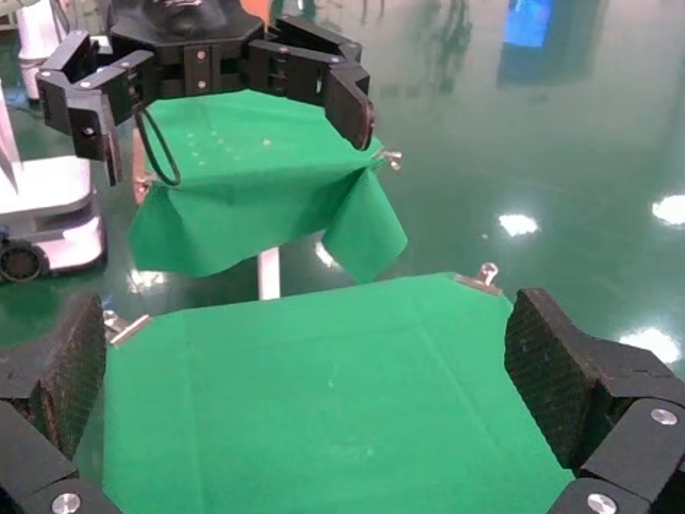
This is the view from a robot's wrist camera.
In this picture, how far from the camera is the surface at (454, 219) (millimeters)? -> I'd estimate 2095mm.
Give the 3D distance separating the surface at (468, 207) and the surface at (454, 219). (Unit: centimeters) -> Close to 10.3cm.
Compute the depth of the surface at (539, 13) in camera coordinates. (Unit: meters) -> The depth is 4.245m.
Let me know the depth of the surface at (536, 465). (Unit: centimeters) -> Roughly 68.6cm from the viewpoint.
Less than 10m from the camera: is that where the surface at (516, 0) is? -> Yep
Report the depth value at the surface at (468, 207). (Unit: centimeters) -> It's about 216.7cm away.
